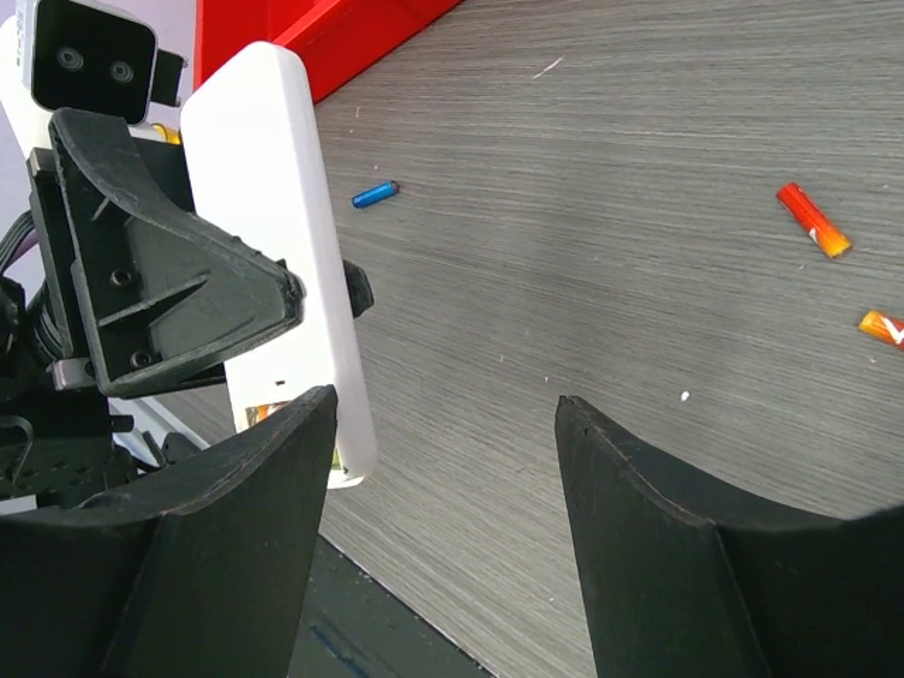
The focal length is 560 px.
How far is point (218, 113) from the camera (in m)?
0.168
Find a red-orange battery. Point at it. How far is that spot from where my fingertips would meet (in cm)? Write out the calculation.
Where the fingertips would meet: pixel (443, 405), depth ≈ 14.9 cm
Red-orange battery: pixel (814, 222), depth ≈ 25.8 cm
Ahead = object depth - fingertip depth = 25.8 - 14.9 = 10.9 cm
Right of the fingertips ≈ 17.3 cm
Down from the fingertips ≈ -7.3 cm
Distance = √(ahead² + right² + down²) = √(10.9² + 17.3² + (-7.3)²) = 21.7 cm
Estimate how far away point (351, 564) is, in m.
0.393
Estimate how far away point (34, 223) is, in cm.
19.8
